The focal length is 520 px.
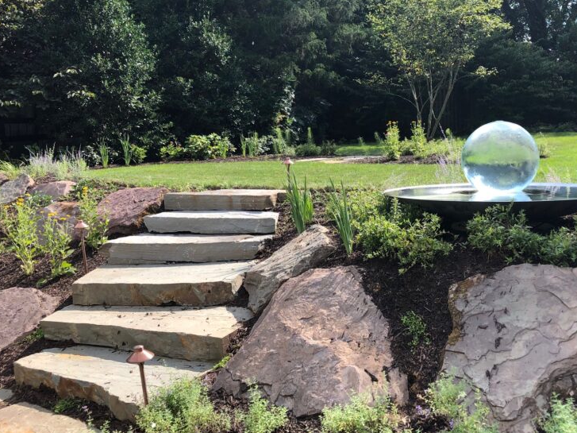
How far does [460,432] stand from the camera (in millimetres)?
2363

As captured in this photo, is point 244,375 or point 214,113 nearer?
point 244,375

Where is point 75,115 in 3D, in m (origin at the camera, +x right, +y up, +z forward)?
(-4.42, 2.10, 11.07)

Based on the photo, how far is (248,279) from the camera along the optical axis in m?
4.01

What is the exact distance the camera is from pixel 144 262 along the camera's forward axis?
16.2 ft

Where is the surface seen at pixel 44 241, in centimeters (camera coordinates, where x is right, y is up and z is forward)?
(-258, -26, 573)

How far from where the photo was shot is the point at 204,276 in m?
4.18

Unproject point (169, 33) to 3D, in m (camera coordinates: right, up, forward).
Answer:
(-3.13, 4.82, 13.77)

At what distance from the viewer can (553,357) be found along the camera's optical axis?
2.64m

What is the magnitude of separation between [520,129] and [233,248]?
250 centimetres

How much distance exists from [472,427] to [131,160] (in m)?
10.0

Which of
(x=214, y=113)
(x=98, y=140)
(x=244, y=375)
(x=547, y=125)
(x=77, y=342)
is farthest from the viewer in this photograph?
(x=547, y=125)

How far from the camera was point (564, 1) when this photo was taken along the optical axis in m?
20.4

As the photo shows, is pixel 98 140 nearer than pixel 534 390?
No

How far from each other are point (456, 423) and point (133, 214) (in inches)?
160

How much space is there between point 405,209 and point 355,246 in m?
0.46

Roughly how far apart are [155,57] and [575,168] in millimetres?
9768

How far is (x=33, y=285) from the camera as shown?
511cm

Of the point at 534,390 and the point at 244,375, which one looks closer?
the point at 534,390

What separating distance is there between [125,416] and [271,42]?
14.4 m

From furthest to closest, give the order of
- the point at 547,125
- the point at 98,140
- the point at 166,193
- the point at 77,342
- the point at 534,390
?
1. the point at 547,125
2. the point at 98,140
3. the point at 166,193
4. the point at 77,342
5. the point at 534,390

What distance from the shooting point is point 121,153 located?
11382mm

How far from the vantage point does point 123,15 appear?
1159cm
